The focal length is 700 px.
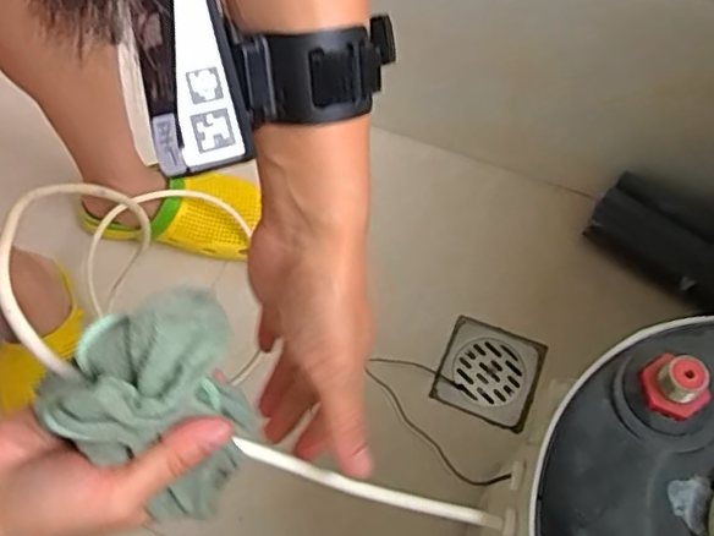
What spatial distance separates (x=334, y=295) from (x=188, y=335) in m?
0.064

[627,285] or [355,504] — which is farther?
[627,285]

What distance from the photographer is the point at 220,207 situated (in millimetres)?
791

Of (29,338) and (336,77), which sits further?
(29,338)

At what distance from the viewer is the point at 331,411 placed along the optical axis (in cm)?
31.1

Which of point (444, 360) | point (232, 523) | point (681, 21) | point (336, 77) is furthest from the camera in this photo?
point (444, 360)

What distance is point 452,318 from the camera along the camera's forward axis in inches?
31.34

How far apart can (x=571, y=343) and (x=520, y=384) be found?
0.076m

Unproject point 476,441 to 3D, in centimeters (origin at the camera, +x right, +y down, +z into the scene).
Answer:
(12.2, 17.7, 72.0)

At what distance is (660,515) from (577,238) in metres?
0.531

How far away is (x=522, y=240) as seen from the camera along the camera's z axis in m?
0.852

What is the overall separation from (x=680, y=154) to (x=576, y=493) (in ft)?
1.590

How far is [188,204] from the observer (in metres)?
0.789

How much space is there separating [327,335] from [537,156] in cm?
56.3

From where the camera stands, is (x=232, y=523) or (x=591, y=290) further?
(x=591, y=290)

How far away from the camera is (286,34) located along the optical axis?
0.266 metres

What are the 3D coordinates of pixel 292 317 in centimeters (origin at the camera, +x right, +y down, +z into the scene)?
(-2.8, 2.2, 30.6)

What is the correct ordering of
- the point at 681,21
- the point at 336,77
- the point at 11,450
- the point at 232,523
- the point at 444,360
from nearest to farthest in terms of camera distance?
1. the point at 336,77
2. the point at 11,450
3. the point at 681,21
4. the point at 232,523
5. the point at 444,360

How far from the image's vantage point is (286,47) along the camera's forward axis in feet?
0.876

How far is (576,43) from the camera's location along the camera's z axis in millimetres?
677

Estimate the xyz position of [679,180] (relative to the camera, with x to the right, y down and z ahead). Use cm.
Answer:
(33.4, -9.1, 72.7)

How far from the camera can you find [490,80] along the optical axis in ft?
2.414
